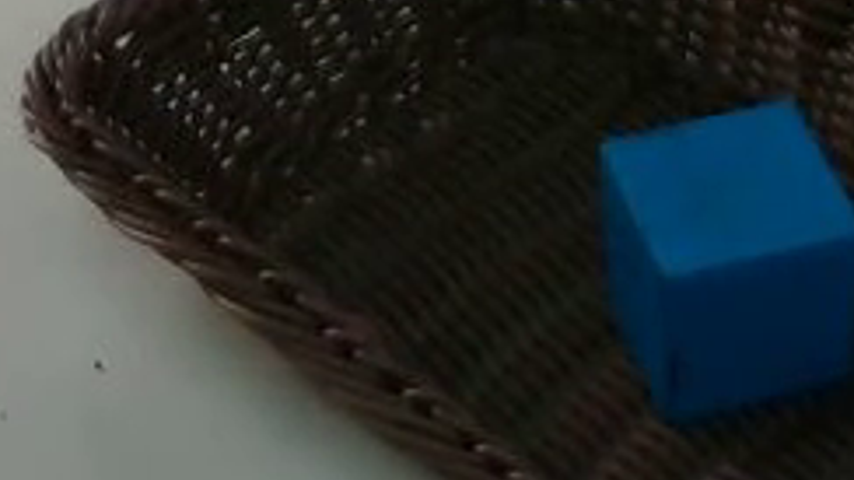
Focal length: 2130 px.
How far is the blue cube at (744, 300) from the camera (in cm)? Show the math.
Actual span ≈ 6.8 cm
Opposite edges: (704, 122), (768, 402)
Apparent span = √((768 - 704)² + (402 - 122)²) = 287 px
Distance from the camera = focal length · actual span / apparent span = 2130 · 6.8 / 287 = 50.5 cm
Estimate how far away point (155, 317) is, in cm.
56.4
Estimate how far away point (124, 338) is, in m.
0.558
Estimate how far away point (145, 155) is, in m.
0.529
